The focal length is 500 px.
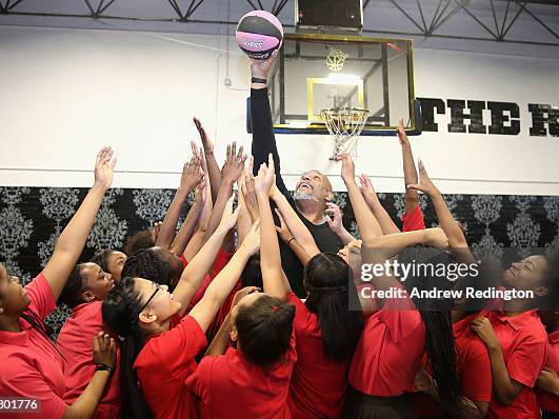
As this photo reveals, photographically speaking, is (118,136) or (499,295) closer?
(499,295)

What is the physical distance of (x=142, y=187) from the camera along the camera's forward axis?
17.6 feet

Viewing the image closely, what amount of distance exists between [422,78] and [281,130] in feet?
7.52

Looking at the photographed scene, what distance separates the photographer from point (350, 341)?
195 cm

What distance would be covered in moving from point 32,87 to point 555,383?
5445mm

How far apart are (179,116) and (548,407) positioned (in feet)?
14.8

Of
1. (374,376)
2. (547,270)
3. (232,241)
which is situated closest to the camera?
(374,376)

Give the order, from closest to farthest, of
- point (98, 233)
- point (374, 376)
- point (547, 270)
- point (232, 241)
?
point (374, 376) → point (547, 270) → point (232, 241) → point (98, 233)

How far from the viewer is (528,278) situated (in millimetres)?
2251

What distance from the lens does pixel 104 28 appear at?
5.58 metres

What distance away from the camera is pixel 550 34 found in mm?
6219

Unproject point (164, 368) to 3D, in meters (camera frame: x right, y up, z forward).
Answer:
(-0.38, -0.53, 1.67)

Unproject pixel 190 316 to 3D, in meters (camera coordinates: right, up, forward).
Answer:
(-0.32, -0.39, 1.82)

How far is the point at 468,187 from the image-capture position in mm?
5831

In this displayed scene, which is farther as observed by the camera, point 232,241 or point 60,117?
point 60,117

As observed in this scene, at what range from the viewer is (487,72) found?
608 cm

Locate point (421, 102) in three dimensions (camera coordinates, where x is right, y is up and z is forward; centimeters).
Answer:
(168, 126, 591)

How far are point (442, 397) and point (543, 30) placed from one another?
5820 millimetres

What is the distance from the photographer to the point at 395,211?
5.63 meters

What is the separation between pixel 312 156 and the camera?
5.58 m

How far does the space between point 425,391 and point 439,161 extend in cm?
424

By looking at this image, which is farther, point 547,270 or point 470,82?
point 470,82

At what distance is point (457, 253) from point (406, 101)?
2710mm
